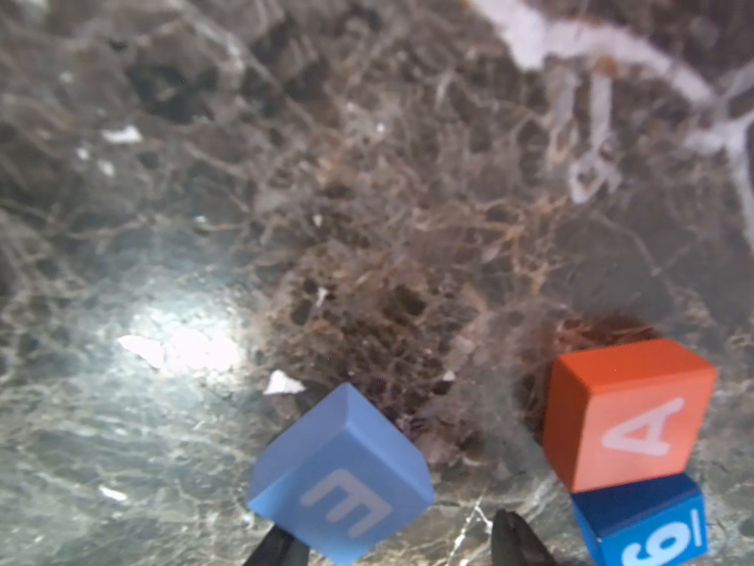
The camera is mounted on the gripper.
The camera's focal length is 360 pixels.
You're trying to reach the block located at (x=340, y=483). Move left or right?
left

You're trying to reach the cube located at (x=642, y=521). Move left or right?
right

